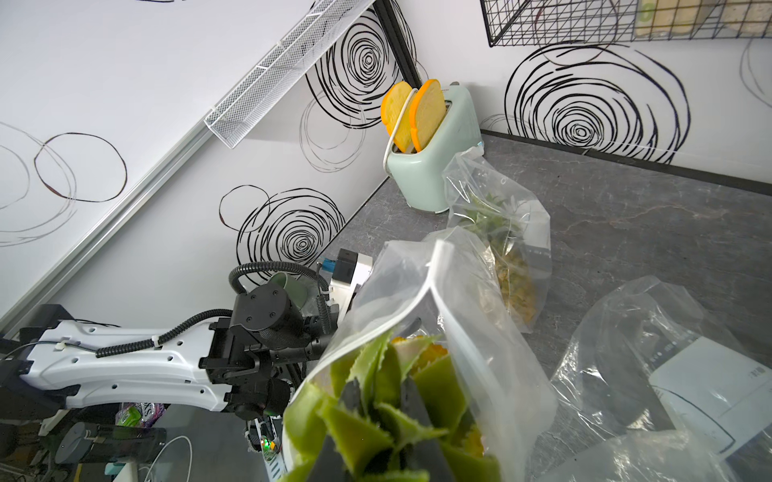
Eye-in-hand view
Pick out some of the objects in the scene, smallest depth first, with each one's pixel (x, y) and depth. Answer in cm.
1. toy bread slice: [428, 109]; 50.6 cm
2. white mesh shelf: [240, 110]; 54.1 cm
3. toy bread slice: [393, 103]; 54.2 cm
4. mint green toaster: [418, 176]; 54.5 cm

